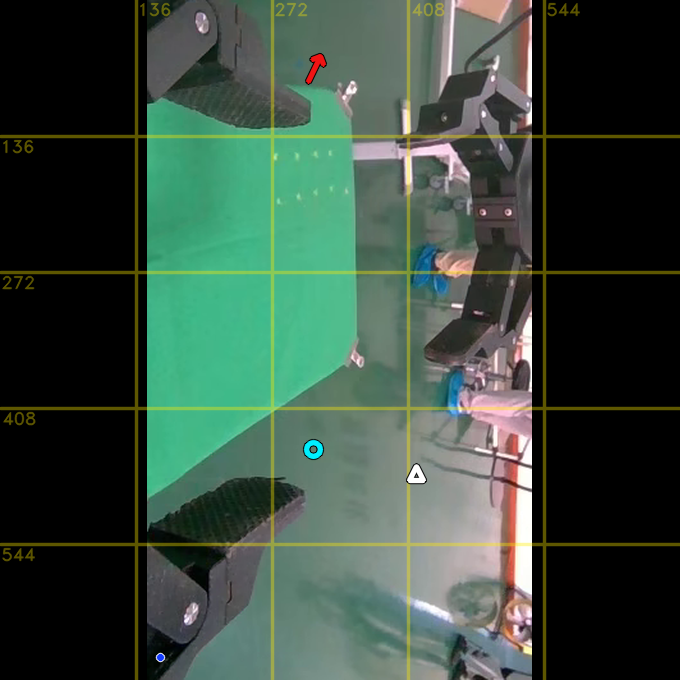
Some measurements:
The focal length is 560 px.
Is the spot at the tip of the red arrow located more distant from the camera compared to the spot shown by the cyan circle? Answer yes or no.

no

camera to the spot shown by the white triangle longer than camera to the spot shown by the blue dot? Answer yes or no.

yes

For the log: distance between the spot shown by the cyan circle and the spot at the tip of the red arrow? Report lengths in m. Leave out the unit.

1.49

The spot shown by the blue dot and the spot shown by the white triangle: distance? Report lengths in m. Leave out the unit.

3.15

